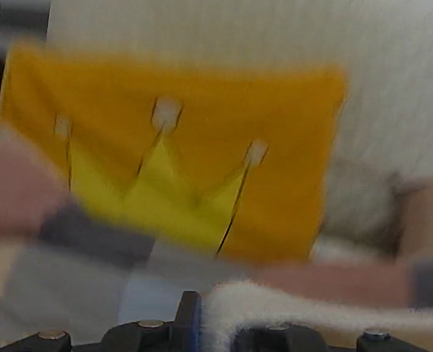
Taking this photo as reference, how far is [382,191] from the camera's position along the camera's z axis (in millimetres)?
851

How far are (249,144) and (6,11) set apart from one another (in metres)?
0.710

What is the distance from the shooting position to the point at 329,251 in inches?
32.03

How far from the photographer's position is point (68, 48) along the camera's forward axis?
870 mm

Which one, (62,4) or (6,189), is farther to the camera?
(62,4)

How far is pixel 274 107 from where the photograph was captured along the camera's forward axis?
0.744 m

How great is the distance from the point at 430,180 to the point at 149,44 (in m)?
0.605

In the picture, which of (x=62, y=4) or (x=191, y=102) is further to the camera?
(x=62, y=4)

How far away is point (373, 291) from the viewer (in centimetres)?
63.0

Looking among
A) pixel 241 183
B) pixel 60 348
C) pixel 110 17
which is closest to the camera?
pixel 60 348

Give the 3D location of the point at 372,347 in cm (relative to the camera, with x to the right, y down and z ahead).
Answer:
(3.4, 3.7, 9.1)

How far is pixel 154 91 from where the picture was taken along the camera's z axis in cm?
75.9

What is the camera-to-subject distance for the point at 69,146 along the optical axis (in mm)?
747

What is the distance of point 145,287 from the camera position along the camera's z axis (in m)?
0.579

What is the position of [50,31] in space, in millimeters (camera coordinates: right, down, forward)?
(-343, -303, 869)

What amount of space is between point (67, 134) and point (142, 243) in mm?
241

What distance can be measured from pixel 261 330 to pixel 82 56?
80.5cm
